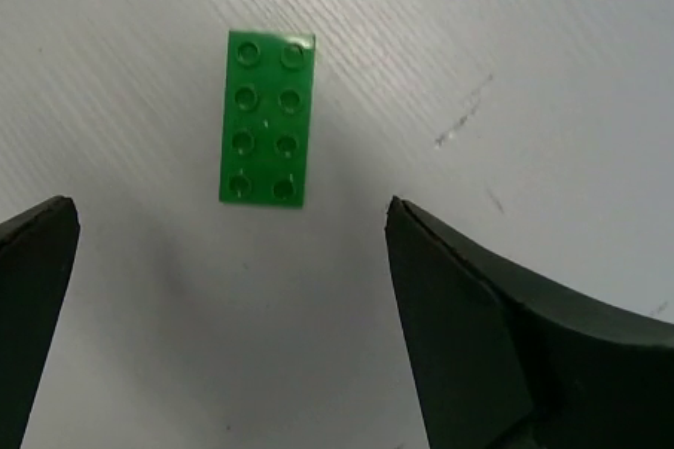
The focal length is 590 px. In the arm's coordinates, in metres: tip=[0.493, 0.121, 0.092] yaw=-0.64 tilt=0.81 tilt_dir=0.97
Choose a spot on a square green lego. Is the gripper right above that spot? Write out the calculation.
Square green lego: pixel (270, 82)
Spot straight below the gripper: (246, 178)
Error right in the image ≈ 0.008 m
Error up in the image ≈ 0.035 m
Image right, in the arm's axes = (cos(yaw), sin(yaw)) = (cos(-0.64), sin(-0.64)) = (0.802, -0.597)
Image up, in the arm's axes = (-sin(yaw), cos(yaw)) = (0.597, 0.802)
Move = error right · image right + error up · image up = 0.008 · (0.802, -0.597) + 0.035 · (0.597, 0.802) = (0.027, 0.023) m
Target = tip + move = (0.493, 0.121) + (0.027, 0.023) = (0.520, 0.144) m
Distance to move = √(0.027² + 0.023²) = 0.035 m
Lined up (within 0.02 m)? 0.035 ≥ 0.02, so no
